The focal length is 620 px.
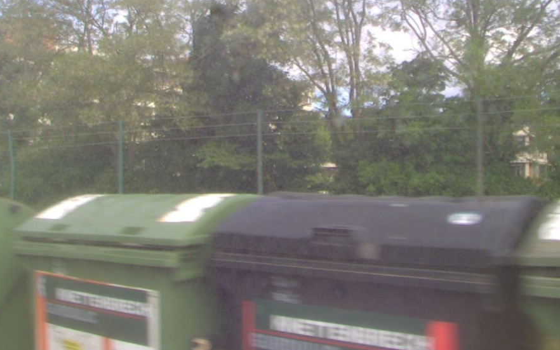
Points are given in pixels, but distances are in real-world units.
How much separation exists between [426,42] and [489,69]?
243 inches

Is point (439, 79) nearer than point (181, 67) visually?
No

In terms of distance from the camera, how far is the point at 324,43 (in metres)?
21.7

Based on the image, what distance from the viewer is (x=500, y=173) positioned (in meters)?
19.5

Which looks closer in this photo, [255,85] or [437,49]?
[437,49]

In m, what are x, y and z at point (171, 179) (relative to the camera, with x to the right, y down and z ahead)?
(-4.67, 0.19, 26.85)

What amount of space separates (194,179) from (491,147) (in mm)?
12133

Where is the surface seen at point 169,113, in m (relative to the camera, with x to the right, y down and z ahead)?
(-3.81, -2.04, 21.60)

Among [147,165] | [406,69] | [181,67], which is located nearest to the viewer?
[181,67]

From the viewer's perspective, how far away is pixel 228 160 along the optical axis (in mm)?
22082

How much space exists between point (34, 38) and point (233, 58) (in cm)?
1175

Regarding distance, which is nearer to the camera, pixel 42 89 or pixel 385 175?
pixel 385 175

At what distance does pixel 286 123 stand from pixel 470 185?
8813 millimetres

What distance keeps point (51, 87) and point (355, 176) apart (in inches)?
528

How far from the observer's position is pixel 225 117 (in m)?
24.4

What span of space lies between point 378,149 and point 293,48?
4.40 m

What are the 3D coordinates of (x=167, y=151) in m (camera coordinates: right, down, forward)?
(-4.74, -0.96, 26.32)

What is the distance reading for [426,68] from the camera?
75.0ft

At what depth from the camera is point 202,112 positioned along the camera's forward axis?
941 inches

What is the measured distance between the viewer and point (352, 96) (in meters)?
23.3

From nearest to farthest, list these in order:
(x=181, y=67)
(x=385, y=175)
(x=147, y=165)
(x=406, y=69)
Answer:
(x=385, y=175) → (x=181, y=67) → (x=406, y=69) → (x=147, y=165)

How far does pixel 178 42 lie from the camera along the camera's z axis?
80.7 feet

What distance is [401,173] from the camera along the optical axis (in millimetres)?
20201
